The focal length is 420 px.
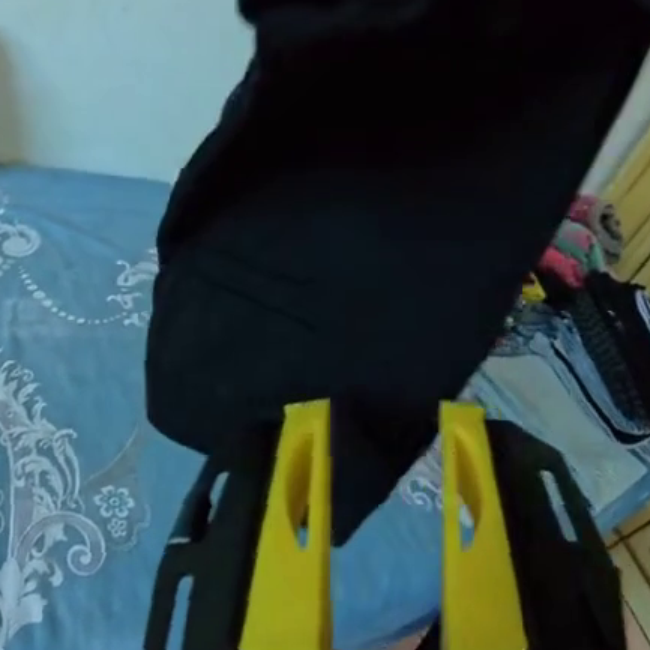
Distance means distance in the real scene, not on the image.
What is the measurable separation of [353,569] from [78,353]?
66.1 cm

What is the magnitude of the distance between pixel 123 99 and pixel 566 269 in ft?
6.078

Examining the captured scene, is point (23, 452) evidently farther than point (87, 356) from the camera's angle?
No

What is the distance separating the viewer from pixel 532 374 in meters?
1.330

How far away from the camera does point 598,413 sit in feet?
4.542

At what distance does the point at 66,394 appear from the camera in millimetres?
682

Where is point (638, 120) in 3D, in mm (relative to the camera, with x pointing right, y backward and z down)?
(1871, -2076, -1413)

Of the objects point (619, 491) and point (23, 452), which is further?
point (619, 491)

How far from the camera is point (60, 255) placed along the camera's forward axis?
991 mm

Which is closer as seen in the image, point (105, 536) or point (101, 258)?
point (105, 536)

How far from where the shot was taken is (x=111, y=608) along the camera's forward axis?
43.2 centimetres

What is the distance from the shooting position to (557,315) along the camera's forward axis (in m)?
1.701

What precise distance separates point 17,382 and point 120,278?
1.337 feet

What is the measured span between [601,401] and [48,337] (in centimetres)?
180.3

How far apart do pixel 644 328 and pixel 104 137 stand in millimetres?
2110

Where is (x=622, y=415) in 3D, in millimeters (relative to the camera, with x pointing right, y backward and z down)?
(1153, -1350, 304)

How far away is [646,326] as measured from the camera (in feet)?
4.453

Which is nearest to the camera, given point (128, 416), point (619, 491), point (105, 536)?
point (105, 536)

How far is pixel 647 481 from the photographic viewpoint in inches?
49.71

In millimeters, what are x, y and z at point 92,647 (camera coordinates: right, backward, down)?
(-313, -382, 375)

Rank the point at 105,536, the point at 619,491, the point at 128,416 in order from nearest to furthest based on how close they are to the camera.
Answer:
the point at 105,536 → the point at 128,416 → the point at 619,491

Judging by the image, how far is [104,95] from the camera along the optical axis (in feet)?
4.108

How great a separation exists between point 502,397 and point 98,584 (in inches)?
43.94
